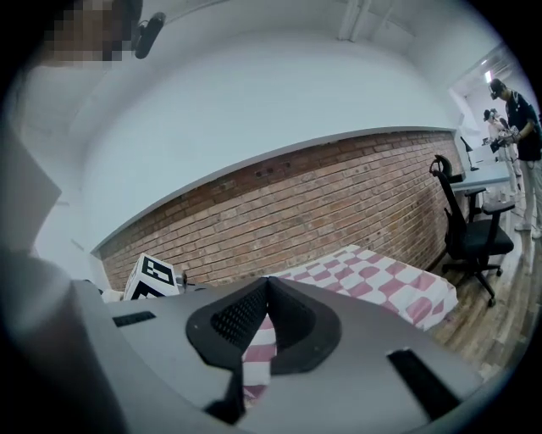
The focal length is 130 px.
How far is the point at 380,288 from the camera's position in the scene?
0.315 meters

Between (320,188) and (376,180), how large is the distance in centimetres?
44.8

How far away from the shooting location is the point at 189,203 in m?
0.785

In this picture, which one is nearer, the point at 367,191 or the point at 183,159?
the point at 183,159

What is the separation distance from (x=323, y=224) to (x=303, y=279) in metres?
0.353

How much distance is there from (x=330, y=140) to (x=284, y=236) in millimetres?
663

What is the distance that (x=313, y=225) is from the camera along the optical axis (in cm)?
75.9

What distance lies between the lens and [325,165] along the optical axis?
760 millimetres

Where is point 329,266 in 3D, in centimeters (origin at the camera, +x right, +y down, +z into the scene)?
(29.6, 26.5, 60.7)

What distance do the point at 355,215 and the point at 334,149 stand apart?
1.515 feet

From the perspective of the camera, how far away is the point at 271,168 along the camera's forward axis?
2.525ft

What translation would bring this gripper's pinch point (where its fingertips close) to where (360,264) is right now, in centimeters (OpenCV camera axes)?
(41.4, 17.4, 39.5)

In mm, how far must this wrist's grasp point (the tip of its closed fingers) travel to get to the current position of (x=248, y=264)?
723

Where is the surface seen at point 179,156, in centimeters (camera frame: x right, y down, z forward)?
(-57.2, -36.5, 64.7)

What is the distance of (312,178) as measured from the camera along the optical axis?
762 millimetres

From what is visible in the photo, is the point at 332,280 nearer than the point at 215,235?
Yes

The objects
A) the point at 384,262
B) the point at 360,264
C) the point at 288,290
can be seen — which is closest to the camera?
the point at 288,290

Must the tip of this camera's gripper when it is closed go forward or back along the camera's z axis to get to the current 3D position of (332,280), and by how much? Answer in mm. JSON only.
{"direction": "forward", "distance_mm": 383}

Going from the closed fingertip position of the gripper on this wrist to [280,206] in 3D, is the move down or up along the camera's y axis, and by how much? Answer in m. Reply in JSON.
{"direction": "up", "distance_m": 0.108}

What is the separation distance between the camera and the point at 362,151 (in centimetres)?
75.1

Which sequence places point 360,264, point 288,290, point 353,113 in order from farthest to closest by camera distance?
point 353,113, point 360,264, point 288,290

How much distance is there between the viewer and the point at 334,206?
75.6 cm

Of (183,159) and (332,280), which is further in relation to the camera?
(183,159)

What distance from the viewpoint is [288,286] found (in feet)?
0.288

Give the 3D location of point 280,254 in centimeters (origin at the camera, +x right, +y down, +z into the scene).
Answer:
(5.4, 24.0, 76.4)

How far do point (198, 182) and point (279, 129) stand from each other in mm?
553

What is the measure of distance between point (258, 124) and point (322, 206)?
0.613m
